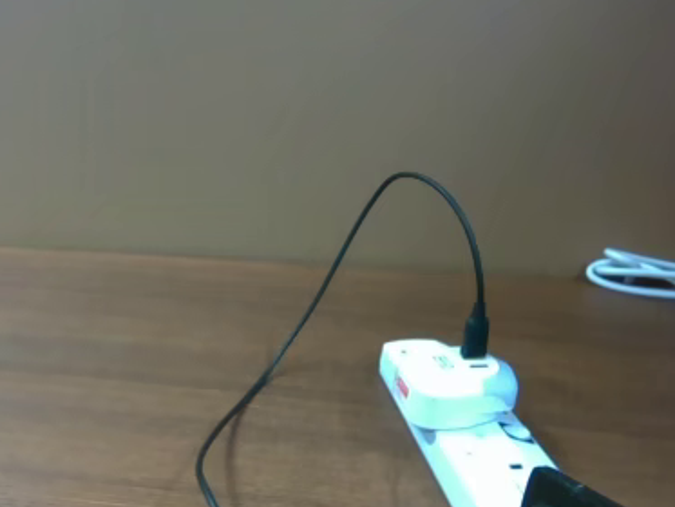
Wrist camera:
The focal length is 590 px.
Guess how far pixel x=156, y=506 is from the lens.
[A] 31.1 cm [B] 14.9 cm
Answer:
A
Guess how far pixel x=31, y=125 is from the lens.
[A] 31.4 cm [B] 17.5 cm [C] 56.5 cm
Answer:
C
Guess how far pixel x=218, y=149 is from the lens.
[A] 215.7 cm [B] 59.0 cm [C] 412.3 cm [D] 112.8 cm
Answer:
B
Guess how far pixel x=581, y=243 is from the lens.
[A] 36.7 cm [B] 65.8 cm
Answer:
B
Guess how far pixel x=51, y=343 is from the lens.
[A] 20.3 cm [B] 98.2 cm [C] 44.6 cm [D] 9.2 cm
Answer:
C
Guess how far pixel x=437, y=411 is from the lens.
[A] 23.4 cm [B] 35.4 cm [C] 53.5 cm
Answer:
B
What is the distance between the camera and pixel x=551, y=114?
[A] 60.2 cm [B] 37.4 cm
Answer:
A
